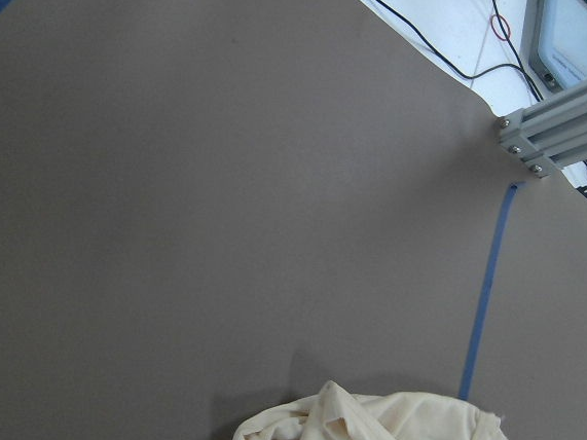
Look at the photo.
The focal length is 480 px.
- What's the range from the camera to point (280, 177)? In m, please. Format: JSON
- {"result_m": 0.344}
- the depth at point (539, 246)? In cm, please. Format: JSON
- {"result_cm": 48.7}
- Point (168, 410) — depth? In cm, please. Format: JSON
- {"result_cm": 27.1}
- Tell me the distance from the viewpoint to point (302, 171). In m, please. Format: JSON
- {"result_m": 0.355}
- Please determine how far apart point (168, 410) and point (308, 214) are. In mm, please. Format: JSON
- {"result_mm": 161}
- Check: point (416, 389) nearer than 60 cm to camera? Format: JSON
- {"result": true}
